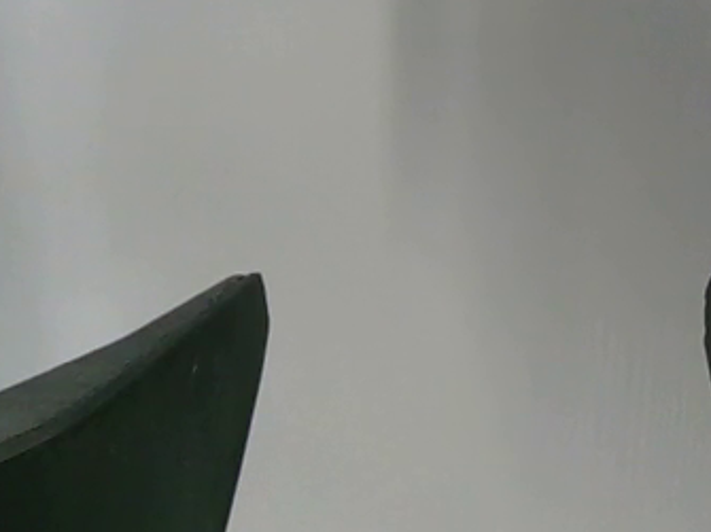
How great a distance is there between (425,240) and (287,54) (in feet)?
0.334

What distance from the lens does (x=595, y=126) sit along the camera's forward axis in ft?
0.950

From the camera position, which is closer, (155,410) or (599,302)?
(155,410)

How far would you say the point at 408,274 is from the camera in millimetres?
350

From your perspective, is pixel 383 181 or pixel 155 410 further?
pixel 383 181

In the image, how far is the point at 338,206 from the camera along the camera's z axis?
1.188 ft

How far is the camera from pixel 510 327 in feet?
1.080

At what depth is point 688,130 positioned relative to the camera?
0.890 ft

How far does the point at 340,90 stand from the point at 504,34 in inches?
3.07

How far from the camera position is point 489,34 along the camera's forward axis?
1.002ft

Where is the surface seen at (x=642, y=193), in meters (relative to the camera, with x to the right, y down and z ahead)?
(0.103, -0.026, 0.286)

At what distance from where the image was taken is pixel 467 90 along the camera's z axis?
1.035 feet

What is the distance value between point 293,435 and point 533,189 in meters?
0.175

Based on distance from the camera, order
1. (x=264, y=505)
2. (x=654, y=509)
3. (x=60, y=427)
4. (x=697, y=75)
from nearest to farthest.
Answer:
(x=60, y=427) < (x=697, y=75) < (x=654, y=509) < (x=264, y=505)

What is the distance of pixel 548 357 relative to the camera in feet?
1.058

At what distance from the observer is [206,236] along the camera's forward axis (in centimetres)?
41.0

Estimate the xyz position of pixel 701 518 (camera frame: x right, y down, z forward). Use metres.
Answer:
(0.130, 0.096, 0.301)

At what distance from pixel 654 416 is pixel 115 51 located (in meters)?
0.304

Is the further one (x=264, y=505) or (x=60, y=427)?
(x=264, y=505)

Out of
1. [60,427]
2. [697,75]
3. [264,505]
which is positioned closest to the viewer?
[60,427]

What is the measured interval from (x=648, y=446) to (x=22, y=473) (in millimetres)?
272

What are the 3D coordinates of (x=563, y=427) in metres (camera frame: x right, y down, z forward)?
(0.083, 0.064, 0.325)

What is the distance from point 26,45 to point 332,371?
0.239m
